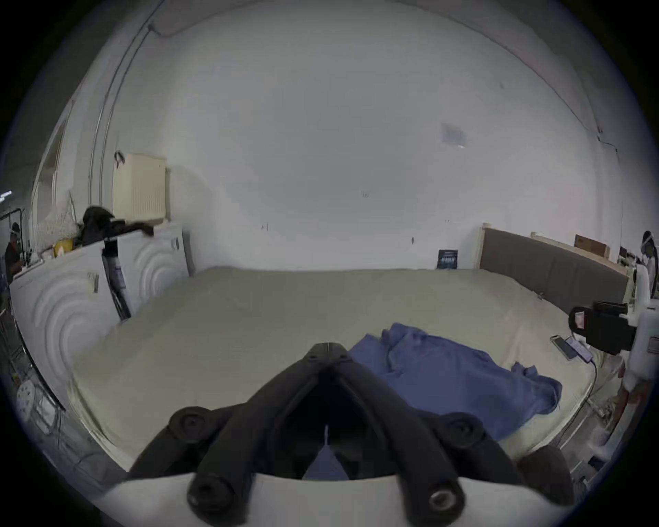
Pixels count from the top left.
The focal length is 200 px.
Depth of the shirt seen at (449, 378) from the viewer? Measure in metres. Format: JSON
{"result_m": 0.364}
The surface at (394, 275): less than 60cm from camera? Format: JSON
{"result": false}
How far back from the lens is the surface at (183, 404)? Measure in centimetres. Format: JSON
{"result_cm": 27.2}
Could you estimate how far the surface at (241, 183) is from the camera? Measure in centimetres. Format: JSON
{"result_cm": 111.3}
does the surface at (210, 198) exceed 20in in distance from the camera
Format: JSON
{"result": true}
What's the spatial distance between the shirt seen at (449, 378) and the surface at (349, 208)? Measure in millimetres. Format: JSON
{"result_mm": 1034}
